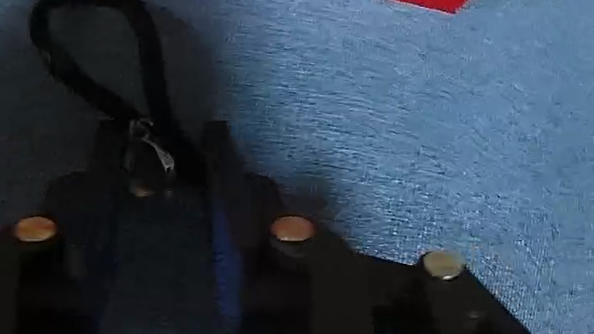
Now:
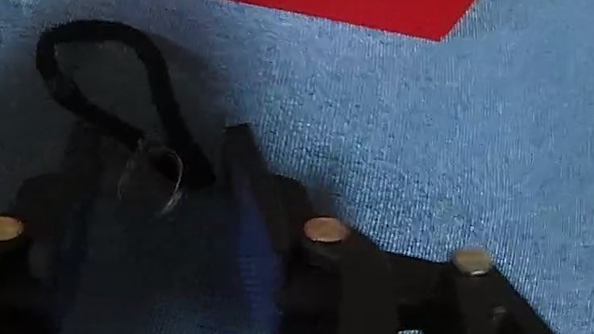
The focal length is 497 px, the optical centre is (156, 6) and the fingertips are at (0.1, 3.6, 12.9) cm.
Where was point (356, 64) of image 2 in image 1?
[370, 32]
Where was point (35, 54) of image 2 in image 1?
[30, 21]
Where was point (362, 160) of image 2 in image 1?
[376, 134]
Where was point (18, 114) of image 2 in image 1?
[14, 83]
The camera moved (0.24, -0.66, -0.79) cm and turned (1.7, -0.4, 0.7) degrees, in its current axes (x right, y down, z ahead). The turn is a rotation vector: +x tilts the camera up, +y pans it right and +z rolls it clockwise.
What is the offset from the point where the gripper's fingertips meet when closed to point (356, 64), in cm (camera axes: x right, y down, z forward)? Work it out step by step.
In image 1: (370, 32)
Lens distortion: large, but it has little effect on this depth
With the camera's turn undone = (370, 32) rotated by (-1.7, 0.4, -0.7) degrees = (375, 44)
Shift in y = 44 - 64 = -20 px
Pixels from centre = 44 - 6 = 38 px
Depth = (focal length × move down - pixels from centre × move ahead) / shift = (497 × (-0.66) - 38 × (-0.79)) / (-20) = (-328.02 - (-30.02)) / (-20) = -298 / (-20) = 14.9 cm
Right of the camera ≈ 6.4 cm
Down from the camera ≈ 1.9 cm
From the fingertips = (right, down, depth) - fingertips = (6.4, 1.9, 14.9) - (0.1, 3.6, 12.9) = (6.3, -1.7, 2.0) cm
Between the fingers? no
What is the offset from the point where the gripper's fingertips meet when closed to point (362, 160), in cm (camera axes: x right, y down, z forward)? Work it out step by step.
In image 1: (376, 134)
Lens distortion: large, but it has little effect on this depth
With the camera's turn undone = (376, 134) rotated by (-1.7, 0.4, -0.7) degrees = (384, 148)
Shift in x = 384 - 362 = 22 px
Pixels from centre = 384 - 156 = 228 px
Depth = (focal length × move right - pixels from centre × move ahead) / shift = (497 × 0.24 - 228 × (-0.79)) / 22 = (119.28 - (-180.12)) / 22 = 299.4 / 22 = 13.6 cm
Right of the camera ≈ 6.2 cm
Down from the camera ≈ 4.7 cm
From the fingertips = (right, down, depth) - fingertips = (6.2, 4.7, 13.6) - (0.1, 3.6, 12.9) = (6.1, 1.1, 0.7) cm
Between the fingers? no
